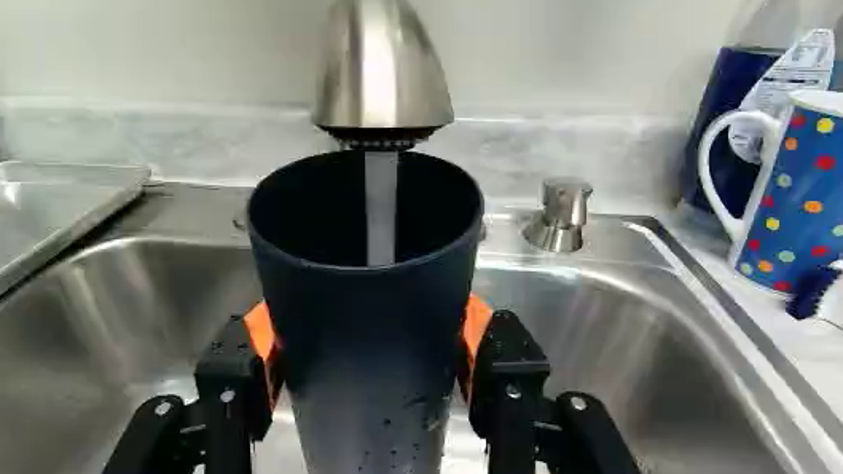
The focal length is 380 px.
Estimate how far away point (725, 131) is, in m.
0.31
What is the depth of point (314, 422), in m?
0.14
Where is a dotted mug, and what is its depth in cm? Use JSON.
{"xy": [800, 222], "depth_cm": 27.1}
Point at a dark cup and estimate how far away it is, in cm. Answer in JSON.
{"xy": [368, 334], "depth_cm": 10.2}
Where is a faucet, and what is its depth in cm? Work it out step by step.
Location: (555, 229)
Edge pixels: (550, 251), (563, 176)
Size in the image = √((563 − 550)² + (251 − 176)²) = 76 px
True size ≈ 7.0 cm
Depth = focal length × true size ÷ size in the image = 380 × 7.0 ÷ 76 = 35.0 cm
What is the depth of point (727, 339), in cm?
26.4
